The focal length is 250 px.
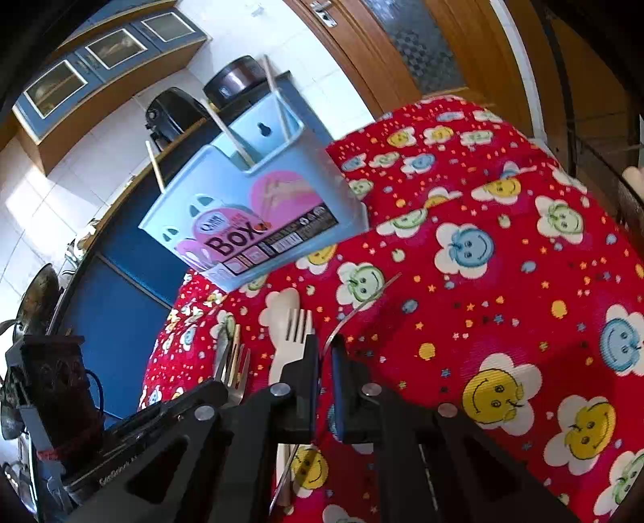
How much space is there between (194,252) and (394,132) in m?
0.291

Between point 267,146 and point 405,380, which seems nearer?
point 405,380

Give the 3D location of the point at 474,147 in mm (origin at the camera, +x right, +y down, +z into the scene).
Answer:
(148, -128, 182)

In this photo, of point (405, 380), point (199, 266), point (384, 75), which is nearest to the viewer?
point (405, 380)

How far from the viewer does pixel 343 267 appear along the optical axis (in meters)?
0.180

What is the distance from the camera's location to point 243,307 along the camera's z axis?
226 millimetres

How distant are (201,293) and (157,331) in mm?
371

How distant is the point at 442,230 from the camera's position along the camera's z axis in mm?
143

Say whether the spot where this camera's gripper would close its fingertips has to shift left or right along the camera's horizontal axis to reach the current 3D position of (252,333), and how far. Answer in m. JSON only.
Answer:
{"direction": "left", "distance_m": 0.062}

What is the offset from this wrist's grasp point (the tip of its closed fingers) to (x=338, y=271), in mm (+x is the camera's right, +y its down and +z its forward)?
(11, -42, 52)

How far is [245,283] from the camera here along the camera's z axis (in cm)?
25.6

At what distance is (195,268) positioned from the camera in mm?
250

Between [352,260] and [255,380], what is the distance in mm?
117

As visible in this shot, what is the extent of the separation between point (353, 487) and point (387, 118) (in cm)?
41.6

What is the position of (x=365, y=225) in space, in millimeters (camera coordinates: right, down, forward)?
(37, -47, 213)

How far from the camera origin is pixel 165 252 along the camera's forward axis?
0.603 metres

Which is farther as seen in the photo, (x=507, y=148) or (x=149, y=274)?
(x=149, y=274)

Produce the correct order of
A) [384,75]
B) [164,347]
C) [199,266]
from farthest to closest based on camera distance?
1. [384,75]
2. [164,347]
3. [199,266]

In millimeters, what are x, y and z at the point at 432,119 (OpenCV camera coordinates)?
(144, -210, 250)

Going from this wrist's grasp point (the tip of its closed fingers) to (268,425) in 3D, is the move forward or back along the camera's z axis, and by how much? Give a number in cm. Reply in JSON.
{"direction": "back", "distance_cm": 6.7}

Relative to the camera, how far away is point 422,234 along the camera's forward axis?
0.150 meters

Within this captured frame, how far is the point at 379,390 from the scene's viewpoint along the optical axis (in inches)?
3.11

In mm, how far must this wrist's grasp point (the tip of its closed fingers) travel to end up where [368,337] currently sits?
30

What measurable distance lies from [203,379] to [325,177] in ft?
0.735

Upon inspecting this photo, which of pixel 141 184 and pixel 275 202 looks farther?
pixel 141 184

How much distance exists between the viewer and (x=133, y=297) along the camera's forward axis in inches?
20.66

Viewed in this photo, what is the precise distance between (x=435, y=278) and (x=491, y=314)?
42 millimetres
